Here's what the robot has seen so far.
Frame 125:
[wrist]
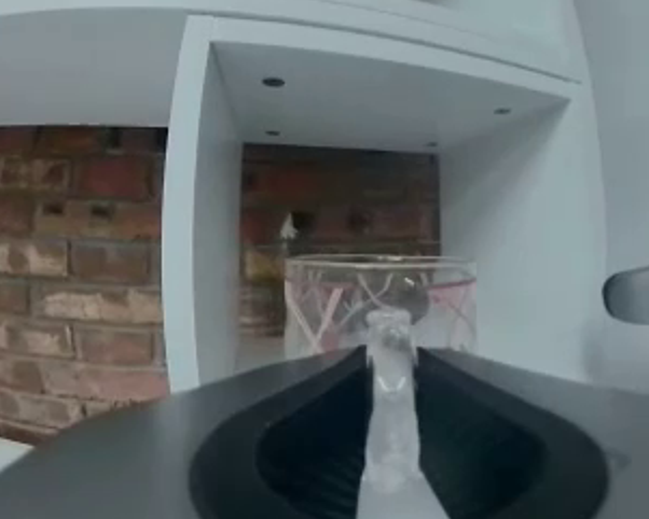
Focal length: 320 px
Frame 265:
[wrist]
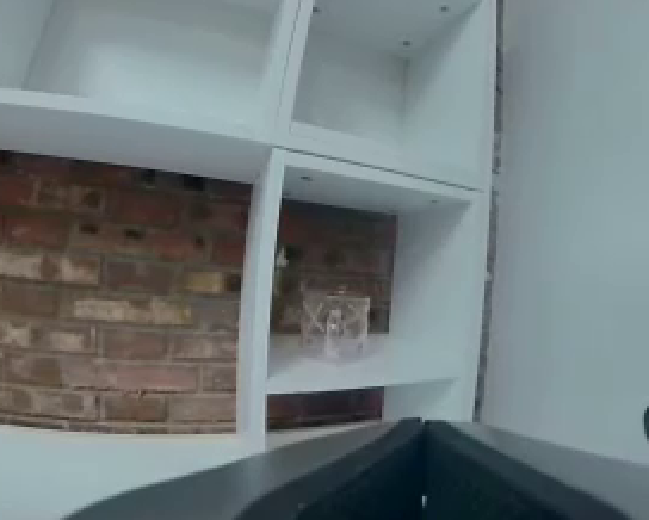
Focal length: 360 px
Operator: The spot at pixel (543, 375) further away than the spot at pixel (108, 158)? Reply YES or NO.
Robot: YES
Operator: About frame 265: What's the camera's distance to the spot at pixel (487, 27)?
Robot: 46.3 centimetres
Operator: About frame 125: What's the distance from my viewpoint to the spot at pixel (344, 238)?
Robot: 48.4 centimetres
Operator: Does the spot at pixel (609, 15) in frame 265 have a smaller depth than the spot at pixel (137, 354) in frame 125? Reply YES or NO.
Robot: NO
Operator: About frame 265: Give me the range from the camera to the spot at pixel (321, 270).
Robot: 72.4 centimetres
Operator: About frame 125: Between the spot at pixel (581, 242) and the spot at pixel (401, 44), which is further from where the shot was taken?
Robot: The spot at pixel (581, 242)
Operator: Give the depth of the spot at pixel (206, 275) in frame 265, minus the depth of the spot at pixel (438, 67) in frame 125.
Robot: 50.3 centimetres
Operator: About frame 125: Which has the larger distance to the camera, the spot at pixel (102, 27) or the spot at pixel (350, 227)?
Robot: The spot at pixel (350, 227)
